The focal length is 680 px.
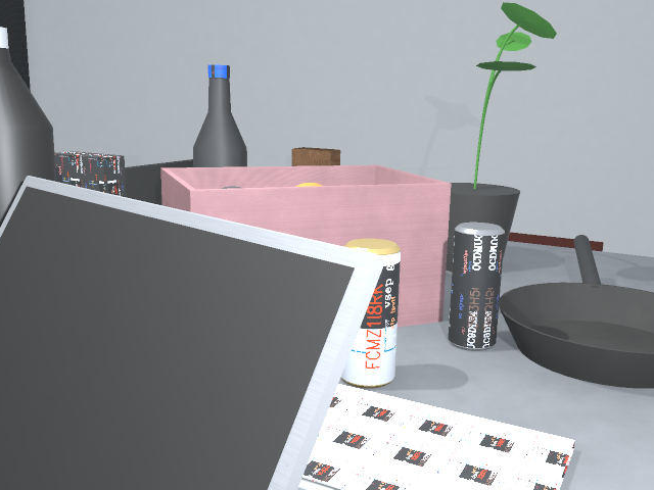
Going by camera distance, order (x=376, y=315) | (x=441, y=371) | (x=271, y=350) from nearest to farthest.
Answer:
(x=271, y=350)
(x=376, y=315)
(x=441, y=371)

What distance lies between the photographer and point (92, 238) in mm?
449

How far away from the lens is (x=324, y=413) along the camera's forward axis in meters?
0.296

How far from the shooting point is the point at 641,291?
2.640 ft

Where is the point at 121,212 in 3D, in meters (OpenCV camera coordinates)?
(-0.132, -0.021, 0.440)

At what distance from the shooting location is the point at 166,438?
13.32 inches

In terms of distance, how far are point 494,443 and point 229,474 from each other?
0.273 m

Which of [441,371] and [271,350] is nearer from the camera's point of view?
[271,350]

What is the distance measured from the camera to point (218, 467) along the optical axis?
0.311m

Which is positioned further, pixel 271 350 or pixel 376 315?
pixel 376 315

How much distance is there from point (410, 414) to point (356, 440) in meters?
0.063

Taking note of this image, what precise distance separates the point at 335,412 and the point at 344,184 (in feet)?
1.459

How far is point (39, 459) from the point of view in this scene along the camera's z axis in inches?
15.43

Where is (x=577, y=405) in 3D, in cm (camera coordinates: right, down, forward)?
(22.6, 14.5, 59.8)

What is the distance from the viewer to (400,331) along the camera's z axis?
78.3 cm

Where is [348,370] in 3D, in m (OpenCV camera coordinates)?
(0.021, 0.117, 0.630)

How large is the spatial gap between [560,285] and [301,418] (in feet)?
2.022

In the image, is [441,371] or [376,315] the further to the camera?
[441,371]

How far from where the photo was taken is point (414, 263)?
78.7 centimetres

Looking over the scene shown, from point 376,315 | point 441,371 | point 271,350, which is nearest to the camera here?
point 271,350

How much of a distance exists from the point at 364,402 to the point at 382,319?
0.078 meters

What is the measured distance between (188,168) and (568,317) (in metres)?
0.510

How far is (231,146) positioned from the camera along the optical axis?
0.950 metres
